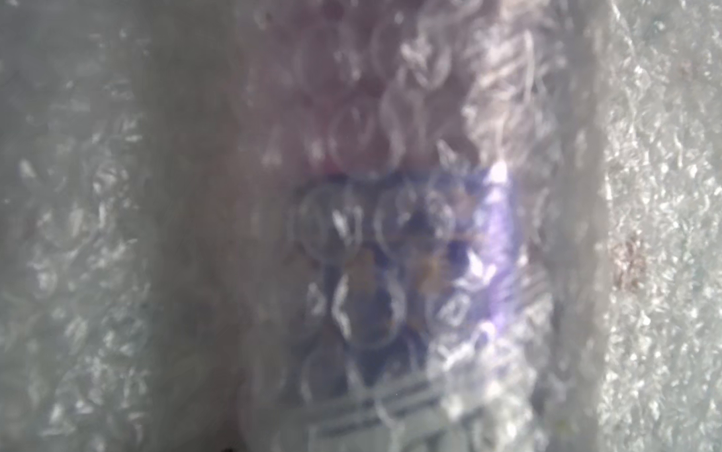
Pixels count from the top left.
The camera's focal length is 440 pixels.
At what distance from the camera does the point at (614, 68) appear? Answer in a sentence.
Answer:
The point at (614, 68) sits about 5.3 inches away.
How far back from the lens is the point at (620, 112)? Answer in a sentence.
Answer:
That's 5.3 inches.
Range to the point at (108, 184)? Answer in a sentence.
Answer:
It's 4.1 inches away.
